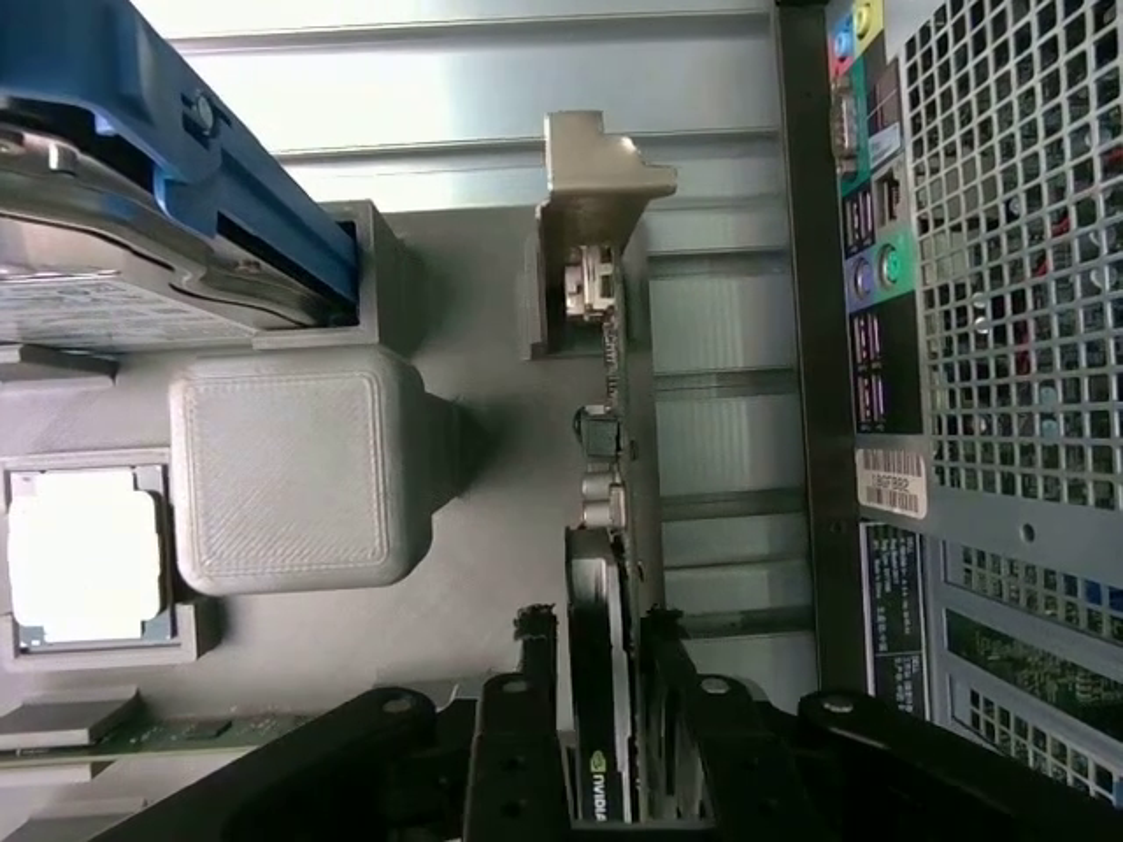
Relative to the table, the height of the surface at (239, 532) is 14.2cm.
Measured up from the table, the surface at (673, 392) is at 0.0cm.
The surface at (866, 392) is 2.6cm above the table.
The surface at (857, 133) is 3.2cm above the table.
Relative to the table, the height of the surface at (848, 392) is 1.8cm.
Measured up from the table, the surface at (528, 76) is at 0.0cm.
